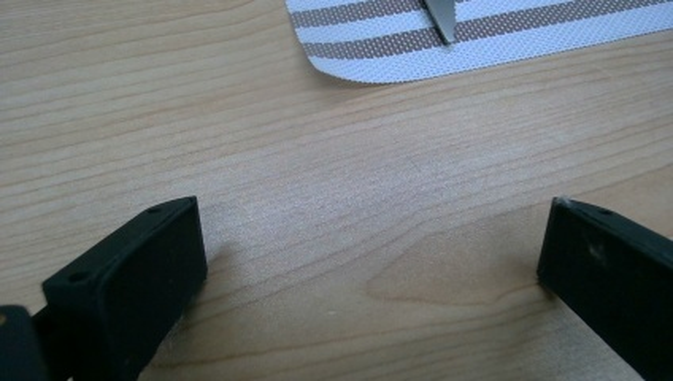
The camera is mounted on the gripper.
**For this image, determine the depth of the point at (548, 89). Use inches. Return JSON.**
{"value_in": 5.0}

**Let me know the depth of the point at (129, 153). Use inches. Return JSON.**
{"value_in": 4.5}

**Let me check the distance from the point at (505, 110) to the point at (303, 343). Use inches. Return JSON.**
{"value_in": 4.0}

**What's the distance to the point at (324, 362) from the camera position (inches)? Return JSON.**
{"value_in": 3.5}

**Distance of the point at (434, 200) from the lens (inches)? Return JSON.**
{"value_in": 4.2}

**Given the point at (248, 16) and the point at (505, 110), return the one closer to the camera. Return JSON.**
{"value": "point at (505, 110)"}

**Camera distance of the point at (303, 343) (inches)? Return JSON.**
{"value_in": 3.5}

